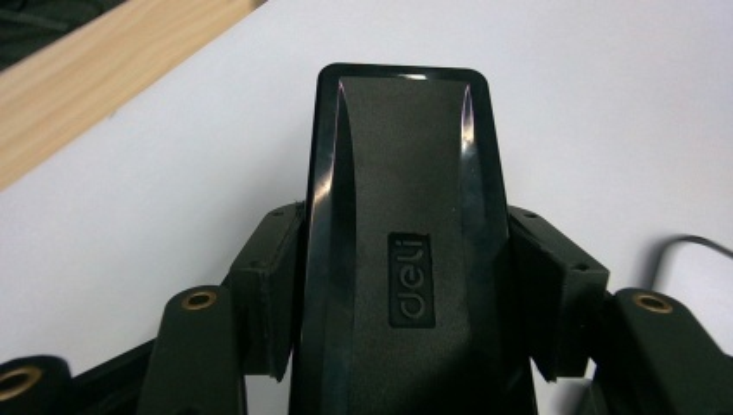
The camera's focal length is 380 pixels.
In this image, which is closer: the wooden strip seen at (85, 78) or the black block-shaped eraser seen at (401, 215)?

The black block-shaped eraser.

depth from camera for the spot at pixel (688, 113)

21.3 centimetres.

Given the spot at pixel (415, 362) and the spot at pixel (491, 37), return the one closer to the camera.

The spot at pixel (415, 362).

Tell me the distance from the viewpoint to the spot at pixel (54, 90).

16.0 centimetres.

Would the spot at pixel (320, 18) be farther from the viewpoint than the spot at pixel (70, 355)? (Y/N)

Y.

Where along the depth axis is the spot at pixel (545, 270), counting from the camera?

6.9 centimetres.

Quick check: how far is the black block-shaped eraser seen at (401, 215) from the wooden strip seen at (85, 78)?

17.0 centimetres.

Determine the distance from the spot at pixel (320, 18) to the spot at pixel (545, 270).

21.5 centimetres.

